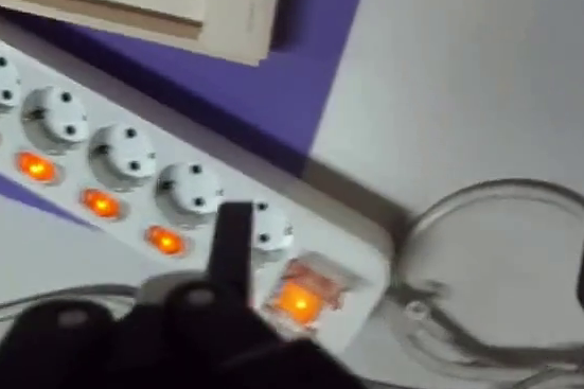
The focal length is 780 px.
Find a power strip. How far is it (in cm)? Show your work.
Pixel: (67, 130)
Opposite edges: (90, 224), (157, 103)
Size in pixels = sqrt((157 - 90)**2 + (224 - 103)**2) = 138 px
Real size ~ 7.9 cm
Depth = focal length * real size / size in pixels = 780 * 7.9 / 138 = 44.7 cm
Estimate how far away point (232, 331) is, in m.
0.111
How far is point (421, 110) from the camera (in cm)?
42.1
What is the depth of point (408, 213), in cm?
43.9
